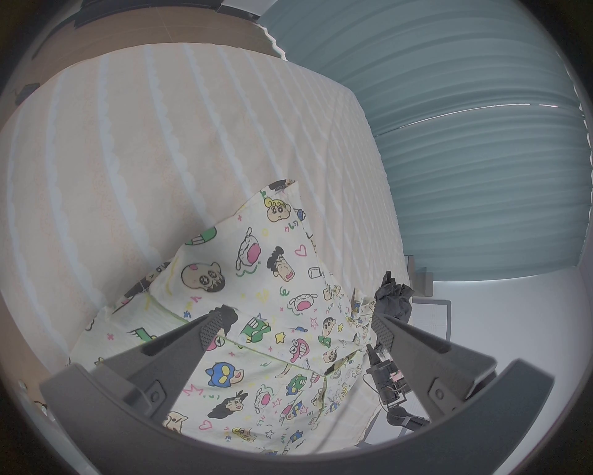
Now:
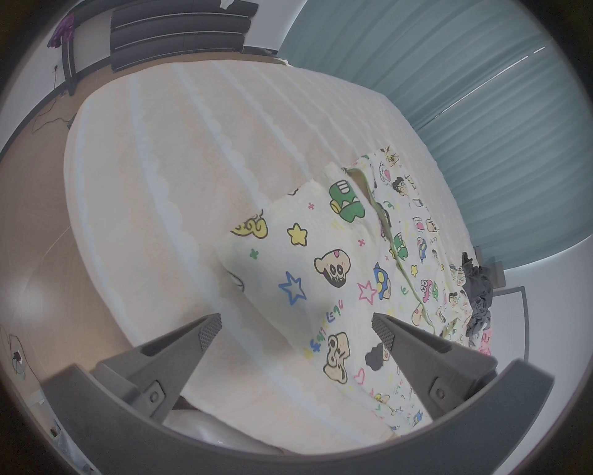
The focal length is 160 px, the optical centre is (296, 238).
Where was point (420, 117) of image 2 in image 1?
[384, 123]
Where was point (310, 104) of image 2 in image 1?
[199, 114]
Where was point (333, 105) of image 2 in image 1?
[245, 108]
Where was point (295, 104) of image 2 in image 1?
[168, 121]
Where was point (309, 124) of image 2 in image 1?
[173, 157]
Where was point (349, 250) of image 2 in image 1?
hidden
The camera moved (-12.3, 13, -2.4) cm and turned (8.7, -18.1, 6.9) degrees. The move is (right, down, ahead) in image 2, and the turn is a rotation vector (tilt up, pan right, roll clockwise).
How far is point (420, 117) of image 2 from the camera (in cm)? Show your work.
Match in image 1: (384, 123)
Lens distortion: too large to triangulate
Estimated depth: about 88.7 cm
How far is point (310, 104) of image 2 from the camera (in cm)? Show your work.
Match in image 1: (199, 114)
Lens distortion: too large to triangulate
Estimated depth: about 26.1 cm
